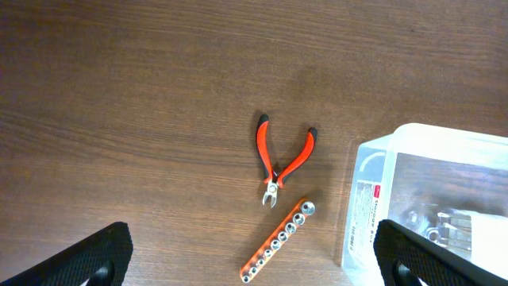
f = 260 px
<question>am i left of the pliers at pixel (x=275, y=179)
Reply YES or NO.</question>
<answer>YES</answer>
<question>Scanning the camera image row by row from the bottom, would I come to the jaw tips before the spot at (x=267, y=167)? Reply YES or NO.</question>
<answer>YES</answer>
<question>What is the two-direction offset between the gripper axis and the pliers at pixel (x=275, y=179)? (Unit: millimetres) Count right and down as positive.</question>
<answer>(26, 106)</answer>
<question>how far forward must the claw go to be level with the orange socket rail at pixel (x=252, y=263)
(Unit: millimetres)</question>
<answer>141</answer>
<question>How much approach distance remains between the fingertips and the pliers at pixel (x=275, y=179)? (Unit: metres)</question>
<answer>0.192</answer>
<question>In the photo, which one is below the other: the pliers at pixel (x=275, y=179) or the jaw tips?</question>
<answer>the jaw tips</answer>
